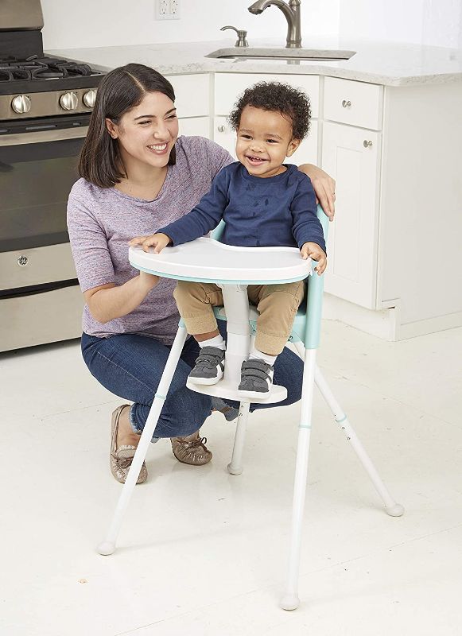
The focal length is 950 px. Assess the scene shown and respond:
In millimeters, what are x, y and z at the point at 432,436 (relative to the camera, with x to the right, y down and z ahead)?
(555, 327, 2625)

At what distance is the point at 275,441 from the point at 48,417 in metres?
0.67

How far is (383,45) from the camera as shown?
388 centimetres

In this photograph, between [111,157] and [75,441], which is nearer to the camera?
[111,157]

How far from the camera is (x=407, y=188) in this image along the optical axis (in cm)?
319

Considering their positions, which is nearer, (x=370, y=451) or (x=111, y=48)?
(x=370, y=451)

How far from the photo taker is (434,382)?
2.99 m

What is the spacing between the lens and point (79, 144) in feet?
10.3

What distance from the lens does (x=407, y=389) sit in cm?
295

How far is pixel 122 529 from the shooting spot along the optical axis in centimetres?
217

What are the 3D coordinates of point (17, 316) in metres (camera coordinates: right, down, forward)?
(-0.71, -0.01, 3.19)

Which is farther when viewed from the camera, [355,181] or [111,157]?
[355,181]

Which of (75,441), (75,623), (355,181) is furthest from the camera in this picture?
(355,181)

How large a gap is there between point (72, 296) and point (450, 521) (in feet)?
5.21

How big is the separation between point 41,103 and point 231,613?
1.80m

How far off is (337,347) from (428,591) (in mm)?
1436

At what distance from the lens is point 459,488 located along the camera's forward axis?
2348 millimetres

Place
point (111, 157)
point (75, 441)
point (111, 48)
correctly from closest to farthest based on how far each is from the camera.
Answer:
point (111, 157) < point (75, 441) < point (111, 48)

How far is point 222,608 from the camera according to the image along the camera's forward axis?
1873 millimetres

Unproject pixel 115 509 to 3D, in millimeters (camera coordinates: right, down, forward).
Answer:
(-248, 414, 2057)

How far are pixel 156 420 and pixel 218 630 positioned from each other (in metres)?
0.45

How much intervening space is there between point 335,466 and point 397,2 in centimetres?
235

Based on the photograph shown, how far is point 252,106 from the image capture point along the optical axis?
193cm
